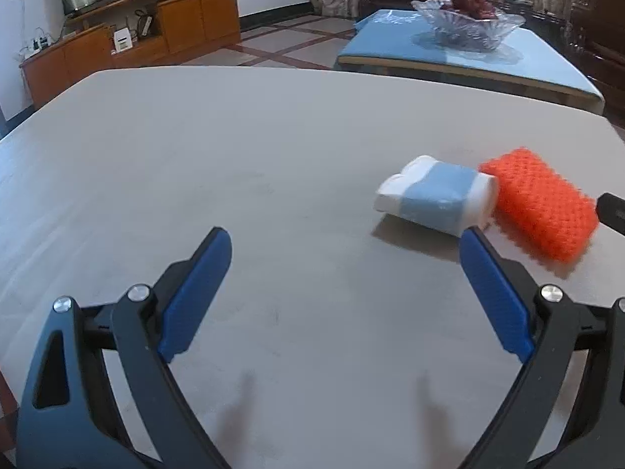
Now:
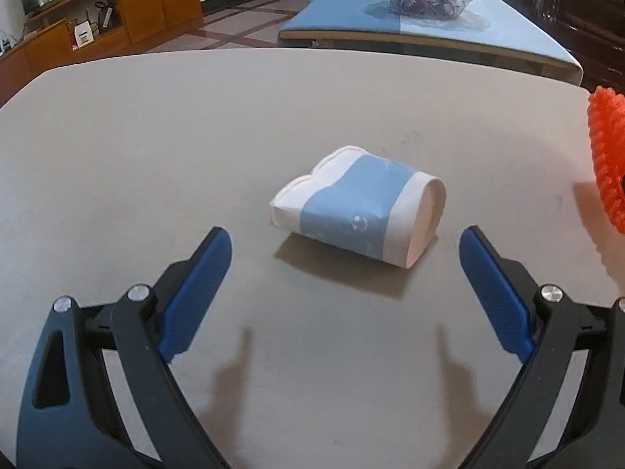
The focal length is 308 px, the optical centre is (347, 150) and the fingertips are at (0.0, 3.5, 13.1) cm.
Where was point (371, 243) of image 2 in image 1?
[452, 219]
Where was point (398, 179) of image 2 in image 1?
[466, 178]
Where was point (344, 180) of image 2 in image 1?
[427, 178]
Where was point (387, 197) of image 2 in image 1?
[462, 188]
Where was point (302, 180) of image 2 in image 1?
[396, 177]
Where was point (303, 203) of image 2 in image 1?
[402, 192]
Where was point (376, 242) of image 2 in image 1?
[455, 218]
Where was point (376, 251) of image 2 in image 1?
[453, 227]
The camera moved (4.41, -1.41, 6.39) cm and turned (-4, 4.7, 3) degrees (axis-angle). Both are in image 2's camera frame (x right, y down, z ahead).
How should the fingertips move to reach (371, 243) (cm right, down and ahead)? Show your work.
In image 1: (452, 219)
Lens distortion: too large to triangulate
Depth by eye ≈ 13.9 cm
Right of the camera ≈ 1.1 cm
Down from the camera ≈ 4.4 cm
From the fingertips = (right, down, depth) − fingertips = (1.1, 4.4, 13.9) − (0.0, 3.5, 13.1) = (1.1, 0.9, 0.8) cm
Between the fingers? maybe
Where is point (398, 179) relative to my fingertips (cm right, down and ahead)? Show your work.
In image 1: (466, 178)
Lens distortion: too large to triangulate
Depth by eye ≈ 15.3 cm
Right of the camera = (x − centre x) × depth / focal length = (398 − 347) × 15.3 / 308 = 2.5 cm
Down from the camera = (y − centre y) × depth / focal length = (179 − 150) × 15.3 / 308 = 1.4 cm
From the fingertips = (right, down, depth) − fingertips = (2.5, 1.4, 15.3) − (0.0, 3.5, 13.1) = (2.5, -2.1, 2.2) cm
Between the fingers? no
